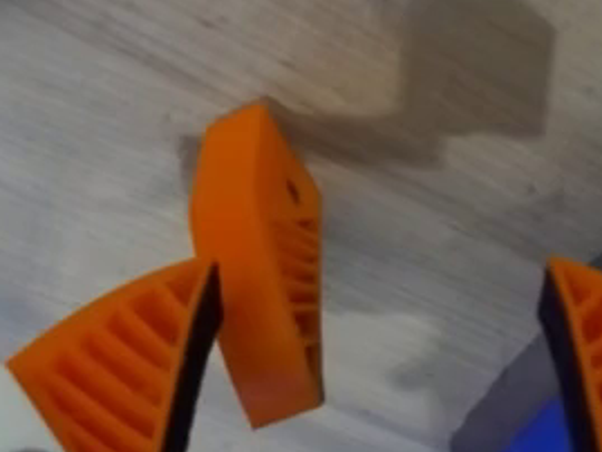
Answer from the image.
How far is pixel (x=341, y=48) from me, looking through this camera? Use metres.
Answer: 0.243 metres
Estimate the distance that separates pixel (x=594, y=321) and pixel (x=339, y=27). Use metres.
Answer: 0.110 metres
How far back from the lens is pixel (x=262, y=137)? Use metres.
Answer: 0.232 metres
